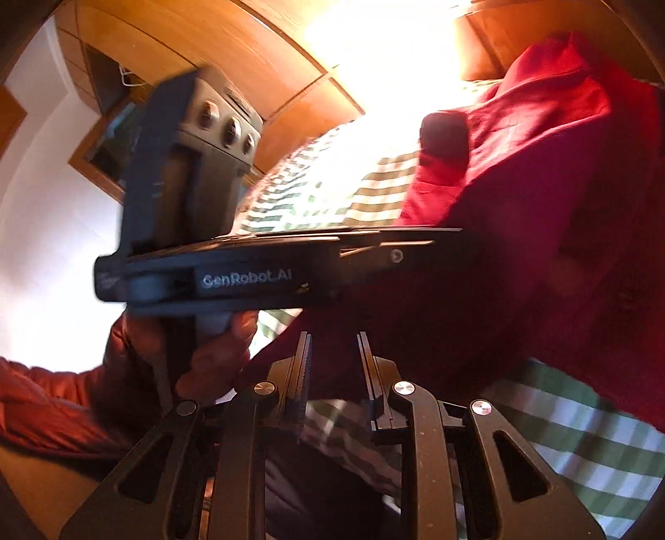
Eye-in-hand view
Q: closer one? point (324, 174) / point (367, 214)
A: Point (367, 214).
Q: closer one? point (202, 182) / point (379, 126)
A: Point (202, 182).
Q: closer one? point (154, 328) / point (344, 79)
A: Point (154, 328).
Q: Distance of point (385, 125) from the lens?
A: ~445 mm.
Q: Estimate, in the real 3D scene, the distance from point (154, 328) to point (385, 125).
A: ~516 mm.
Q: Estimate, in the real 3D scene, the distance from point (379, 126) to point (367, 214).
A: ~264 mm.
